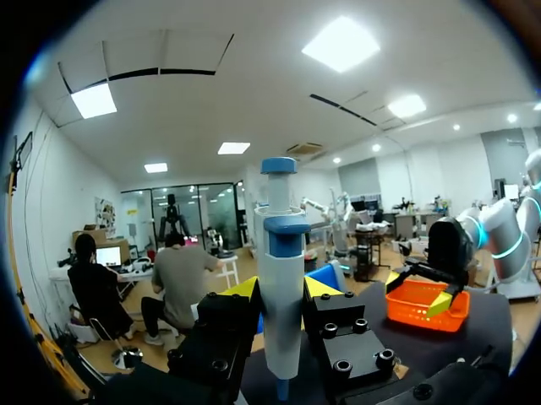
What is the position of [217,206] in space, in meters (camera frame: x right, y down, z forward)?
(-2.090, -0.166, 5.839)

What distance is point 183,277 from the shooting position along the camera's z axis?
1.11m

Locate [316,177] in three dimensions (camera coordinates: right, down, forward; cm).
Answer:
(126.4, -114.6, 596.8)

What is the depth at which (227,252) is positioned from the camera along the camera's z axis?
182.1cm

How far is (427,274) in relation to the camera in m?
0.22

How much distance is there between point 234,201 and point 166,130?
3.99 meters

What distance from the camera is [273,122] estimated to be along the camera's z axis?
2751mm

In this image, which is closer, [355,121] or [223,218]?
[355,121]

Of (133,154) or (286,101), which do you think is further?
(133,154)

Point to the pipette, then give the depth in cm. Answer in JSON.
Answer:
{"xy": [281, 240], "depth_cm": 7.4}

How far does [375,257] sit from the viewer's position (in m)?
2.97

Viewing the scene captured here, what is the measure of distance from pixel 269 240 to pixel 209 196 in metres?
6.13

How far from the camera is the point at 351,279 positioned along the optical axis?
2377 mm

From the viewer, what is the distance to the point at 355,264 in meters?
2.42

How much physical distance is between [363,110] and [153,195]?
5953mm

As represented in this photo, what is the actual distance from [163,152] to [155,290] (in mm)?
3015

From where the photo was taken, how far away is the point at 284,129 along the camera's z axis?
3053 mm
